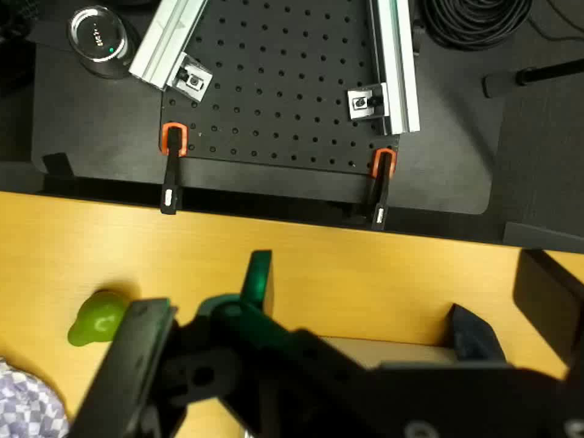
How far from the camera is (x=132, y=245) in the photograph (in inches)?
25.36

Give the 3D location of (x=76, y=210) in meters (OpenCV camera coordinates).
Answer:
(-0.293, -0.011, 0.628)

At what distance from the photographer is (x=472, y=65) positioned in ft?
2.14

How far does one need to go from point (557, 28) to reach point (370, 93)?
4.152ft

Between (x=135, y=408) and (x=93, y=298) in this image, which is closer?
(x=135, y=408)

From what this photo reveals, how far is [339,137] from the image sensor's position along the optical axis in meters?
0.62

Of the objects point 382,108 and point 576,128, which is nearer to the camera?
point 382,108

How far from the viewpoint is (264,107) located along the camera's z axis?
60.3cm

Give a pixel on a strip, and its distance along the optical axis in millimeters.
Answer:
(384, 351), 687 millimeters

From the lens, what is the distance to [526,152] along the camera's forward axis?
1.53 m

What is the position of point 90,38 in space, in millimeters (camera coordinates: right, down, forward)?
(-221, -200, 510)

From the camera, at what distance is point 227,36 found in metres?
0.59

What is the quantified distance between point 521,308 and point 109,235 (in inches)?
23.19

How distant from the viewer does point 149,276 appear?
2.138 feet

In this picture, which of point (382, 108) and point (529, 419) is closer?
point (529, 419)

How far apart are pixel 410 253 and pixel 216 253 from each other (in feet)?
1.00

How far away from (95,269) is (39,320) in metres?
0.10

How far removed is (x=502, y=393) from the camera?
8.6cm
